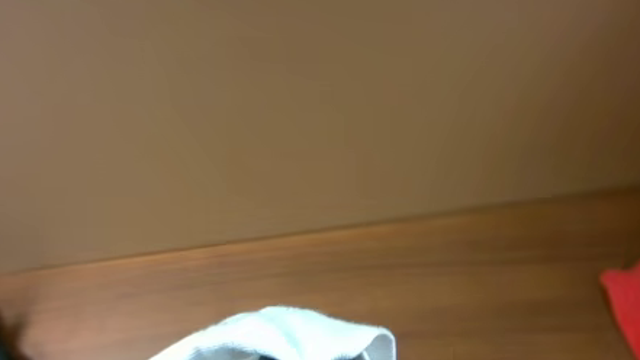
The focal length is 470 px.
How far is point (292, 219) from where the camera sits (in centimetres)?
85.4

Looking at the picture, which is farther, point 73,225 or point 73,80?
point 73,225

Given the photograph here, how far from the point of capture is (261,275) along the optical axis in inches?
32.94

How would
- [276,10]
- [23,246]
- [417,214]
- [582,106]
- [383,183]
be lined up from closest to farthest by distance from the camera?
[276,10] → [582,106] → [383,183] → [417,214] → [23,246]

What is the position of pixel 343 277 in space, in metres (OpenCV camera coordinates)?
(0.039, 0.165, 0.796)

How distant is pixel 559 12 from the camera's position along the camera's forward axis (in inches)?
22.81

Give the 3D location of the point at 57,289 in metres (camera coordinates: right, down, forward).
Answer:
(-0.523, 0.218, 0.925)

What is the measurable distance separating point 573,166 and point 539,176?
0.182 feet

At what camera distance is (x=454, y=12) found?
576 millimetres

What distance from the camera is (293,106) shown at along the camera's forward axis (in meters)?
0.677

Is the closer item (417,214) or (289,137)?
(289,137)

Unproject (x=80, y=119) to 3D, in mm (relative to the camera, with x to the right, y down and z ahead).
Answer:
(-354, -89, 689)

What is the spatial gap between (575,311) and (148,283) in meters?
0.717

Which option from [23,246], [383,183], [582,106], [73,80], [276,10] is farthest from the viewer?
[23,246]

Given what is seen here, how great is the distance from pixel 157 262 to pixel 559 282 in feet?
2.331

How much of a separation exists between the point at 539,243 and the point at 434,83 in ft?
1.064

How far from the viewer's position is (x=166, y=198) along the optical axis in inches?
32.16

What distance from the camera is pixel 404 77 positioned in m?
0.645

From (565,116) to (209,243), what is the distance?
0.651 meters

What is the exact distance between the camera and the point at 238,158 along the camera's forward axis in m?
0.751

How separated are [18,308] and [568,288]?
3.241 feet

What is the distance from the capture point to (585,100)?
68.1cm

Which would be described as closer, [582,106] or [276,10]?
[276,10]
